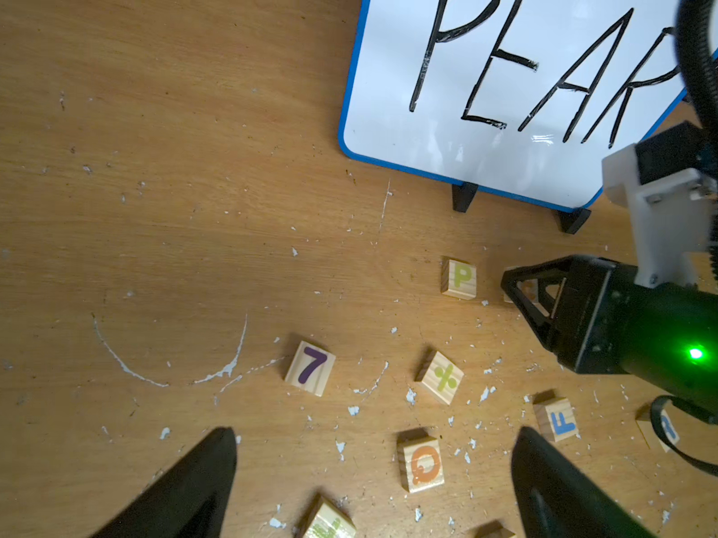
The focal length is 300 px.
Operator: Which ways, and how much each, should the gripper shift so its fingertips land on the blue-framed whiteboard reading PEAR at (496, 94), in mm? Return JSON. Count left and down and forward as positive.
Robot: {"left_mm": -117, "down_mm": -97, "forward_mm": 238}
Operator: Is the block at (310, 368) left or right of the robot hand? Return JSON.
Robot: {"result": "left"}
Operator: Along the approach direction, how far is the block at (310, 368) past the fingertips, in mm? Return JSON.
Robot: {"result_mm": 106}
